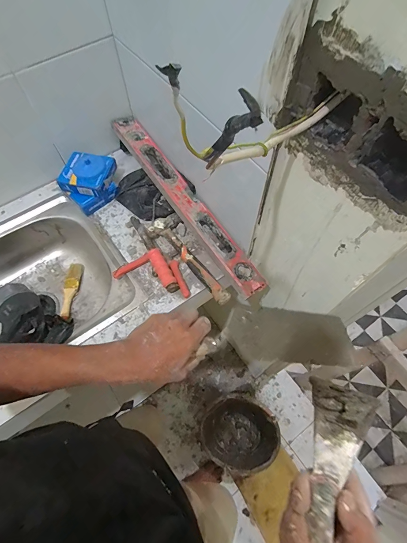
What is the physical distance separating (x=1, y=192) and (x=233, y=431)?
47.56 inches

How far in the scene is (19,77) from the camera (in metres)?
0.604

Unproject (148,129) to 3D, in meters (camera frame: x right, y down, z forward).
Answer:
(-0.159, -0.411, 0.851)

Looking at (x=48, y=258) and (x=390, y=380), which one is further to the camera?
(x=390, y=380)

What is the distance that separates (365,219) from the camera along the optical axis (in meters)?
0.363

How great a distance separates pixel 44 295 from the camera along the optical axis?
2.602 ft

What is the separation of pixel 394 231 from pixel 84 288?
714 mm

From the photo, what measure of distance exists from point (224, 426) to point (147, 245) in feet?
3.171

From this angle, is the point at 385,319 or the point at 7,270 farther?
the point at 385,319

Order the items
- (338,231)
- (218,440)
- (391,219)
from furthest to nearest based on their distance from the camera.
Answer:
(218,440), (338,231), (391,219)

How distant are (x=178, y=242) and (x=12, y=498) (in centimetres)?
53.4

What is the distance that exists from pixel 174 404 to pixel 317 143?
1249mm

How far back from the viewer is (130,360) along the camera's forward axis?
14.69 inches

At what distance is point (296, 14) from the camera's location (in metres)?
0.279

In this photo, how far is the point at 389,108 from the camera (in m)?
0.275

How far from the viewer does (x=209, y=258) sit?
690 mm

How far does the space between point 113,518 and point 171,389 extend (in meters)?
1.104

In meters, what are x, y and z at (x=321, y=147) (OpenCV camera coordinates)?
(0.143, -0.151, 0.359)

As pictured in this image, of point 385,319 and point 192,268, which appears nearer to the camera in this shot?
point 192,268

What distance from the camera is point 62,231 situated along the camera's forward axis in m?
0.806

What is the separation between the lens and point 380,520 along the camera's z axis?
1.110 metres

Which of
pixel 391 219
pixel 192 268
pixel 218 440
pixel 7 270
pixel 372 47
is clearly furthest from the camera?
pixel 218 440

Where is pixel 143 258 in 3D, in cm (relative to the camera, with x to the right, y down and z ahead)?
(-13.6, -2.9, 67.0)
